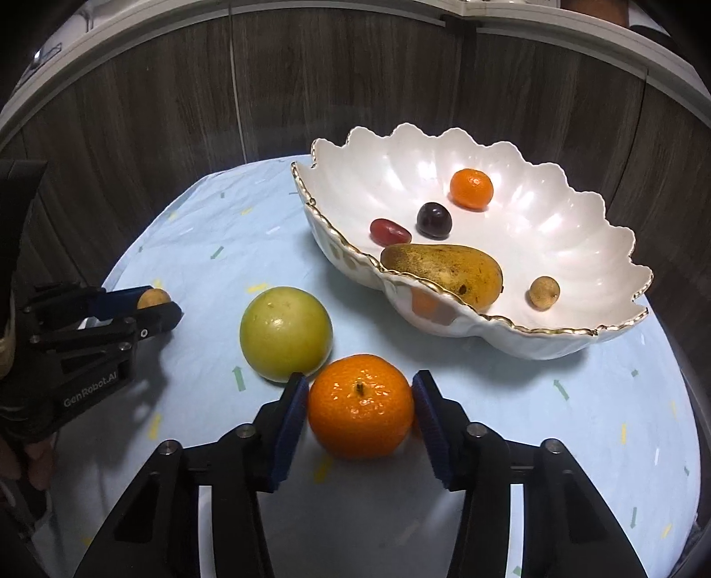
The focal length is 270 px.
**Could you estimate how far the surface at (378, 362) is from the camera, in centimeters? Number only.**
11.3

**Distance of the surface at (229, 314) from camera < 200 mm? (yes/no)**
Yes.

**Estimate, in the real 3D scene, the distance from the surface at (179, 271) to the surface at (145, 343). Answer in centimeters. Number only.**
6.9

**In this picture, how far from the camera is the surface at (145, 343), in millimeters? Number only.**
145

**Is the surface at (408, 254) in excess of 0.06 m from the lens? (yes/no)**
Yes.

